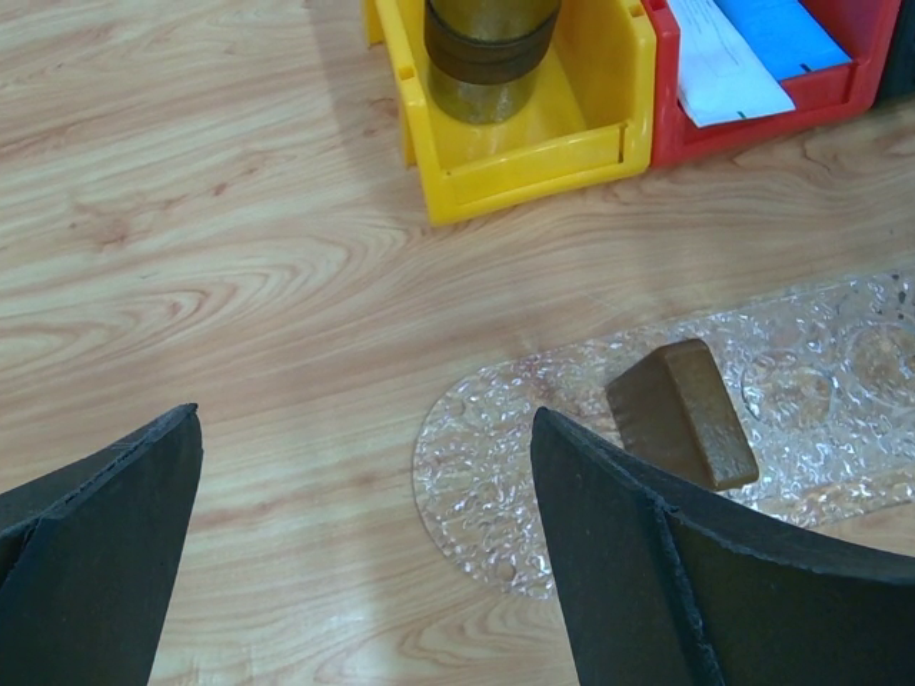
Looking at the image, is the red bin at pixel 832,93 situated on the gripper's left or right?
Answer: right
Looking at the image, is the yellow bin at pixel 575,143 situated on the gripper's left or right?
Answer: right
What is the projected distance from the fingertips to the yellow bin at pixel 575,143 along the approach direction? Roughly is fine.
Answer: roughly 8 inches
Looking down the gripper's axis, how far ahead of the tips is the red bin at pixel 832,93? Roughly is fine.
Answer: roughly 9 inches
